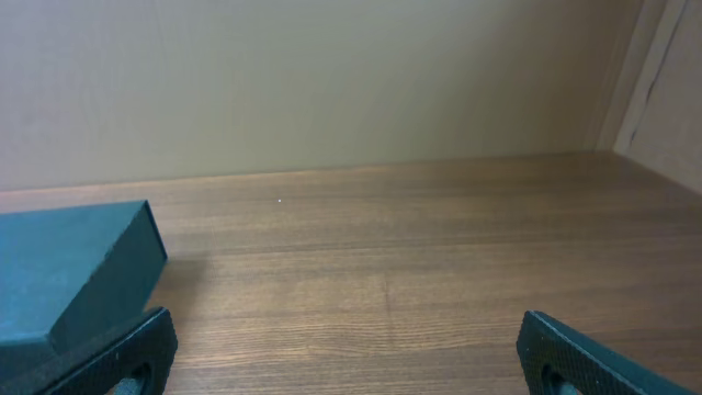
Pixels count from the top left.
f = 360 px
The camera is separated from the pale wall at pixel x=330, y=77 by 568 mm.
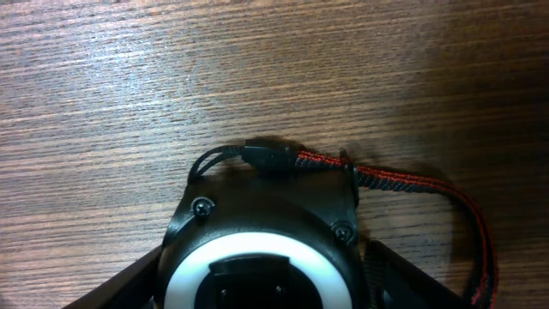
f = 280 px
The camera is separated from the red-black strap at pixel x=412, y=179 by 90 mm.
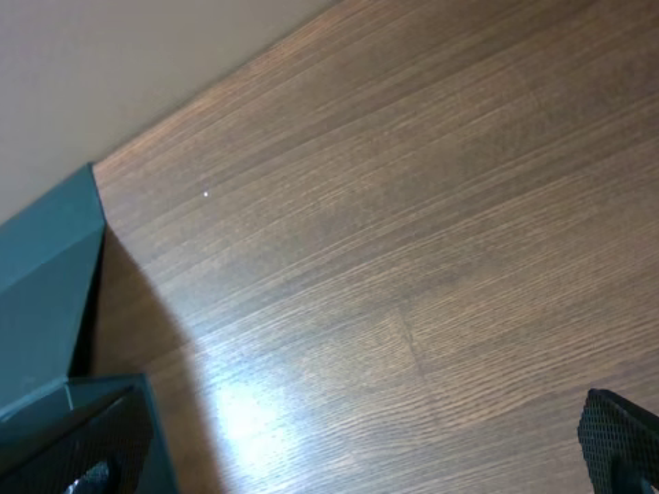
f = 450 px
The camera is separated from pixel x=253, y=393 by 389 mm.
